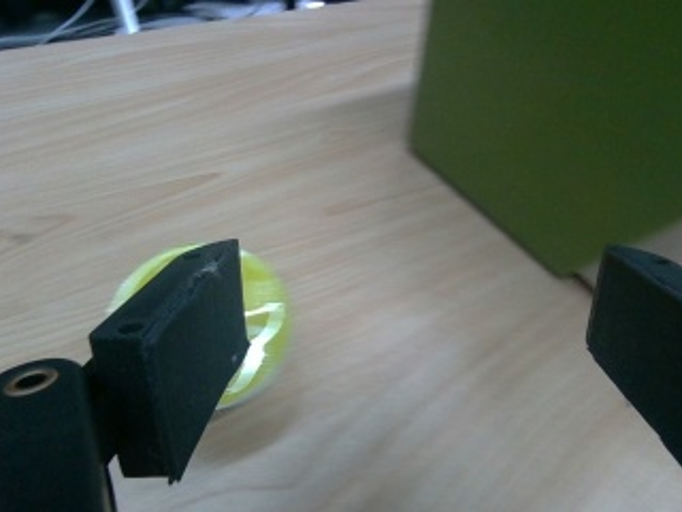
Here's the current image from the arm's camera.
Comparing how far pixel <412, 280> and pixel <275, 297> are from the camera, the farther is pixel <412, 280>.
Pixel <412, 280> and pixel <209, 97> sit about 193 mm from each other.
Depth-wise, of pixel <348, 30> and pixel <145, 442>, the nearer is pixel <145, 442>.
Of the pair pixel <536, 133> and pixel <322, 472>, the one farther out is pixel <536, 133>.
The camera sees pixel <209, 97> at a depth of 307 mm.
